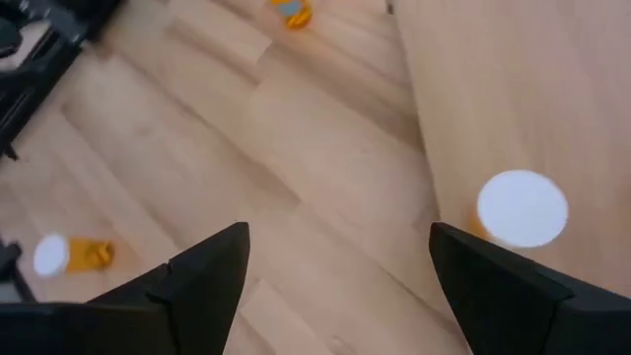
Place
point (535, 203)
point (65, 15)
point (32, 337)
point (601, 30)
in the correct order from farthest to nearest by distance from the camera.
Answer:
point (65, 15), point (601, 30), point (535, 203), point (32, 337)

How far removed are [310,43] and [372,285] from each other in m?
0.28

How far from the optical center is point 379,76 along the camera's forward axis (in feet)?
1.15

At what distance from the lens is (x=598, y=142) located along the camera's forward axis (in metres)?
0.23

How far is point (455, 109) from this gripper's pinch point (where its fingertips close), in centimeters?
21.0

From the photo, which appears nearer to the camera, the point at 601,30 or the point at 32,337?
the point at 32,337

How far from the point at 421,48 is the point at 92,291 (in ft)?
1.56

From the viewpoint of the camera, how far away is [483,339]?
79 mm

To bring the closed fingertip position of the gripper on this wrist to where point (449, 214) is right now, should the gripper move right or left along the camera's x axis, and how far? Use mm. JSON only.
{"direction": "right", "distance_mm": 98}

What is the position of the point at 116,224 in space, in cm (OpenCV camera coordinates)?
(-25.7, 5.9, 41.6)

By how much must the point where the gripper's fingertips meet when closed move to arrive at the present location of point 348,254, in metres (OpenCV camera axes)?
(0.025, 0.056, 0.206)

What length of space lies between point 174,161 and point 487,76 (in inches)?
14.28

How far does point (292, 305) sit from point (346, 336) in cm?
6.1

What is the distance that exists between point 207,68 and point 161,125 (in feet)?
0.33

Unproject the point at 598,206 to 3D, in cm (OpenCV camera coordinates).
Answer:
(20.3, 1.9, 22.3)

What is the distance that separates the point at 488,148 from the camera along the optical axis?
0.25 metres

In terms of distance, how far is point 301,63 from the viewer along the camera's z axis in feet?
1.26

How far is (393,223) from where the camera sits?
308 millimetres

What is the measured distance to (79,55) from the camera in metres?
0.53

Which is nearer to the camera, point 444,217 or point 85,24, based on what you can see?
point 444,217

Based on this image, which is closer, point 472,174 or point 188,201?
point 472,174

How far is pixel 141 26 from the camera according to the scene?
1.621ft

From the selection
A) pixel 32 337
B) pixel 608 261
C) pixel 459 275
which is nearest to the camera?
pixel 32 337

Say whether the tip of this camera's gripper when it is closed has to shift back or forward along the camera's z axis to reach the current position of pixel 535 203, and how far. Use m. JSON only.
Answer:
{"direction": "forward", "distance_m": 0.069}

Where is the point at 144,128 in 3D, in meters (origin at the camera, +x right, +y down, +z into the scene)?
(-0.233, -0.071, 0.441)

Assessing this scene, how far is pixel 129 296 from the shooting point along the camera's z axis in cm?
5.8

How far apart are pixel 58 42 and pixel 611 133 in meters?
0.72
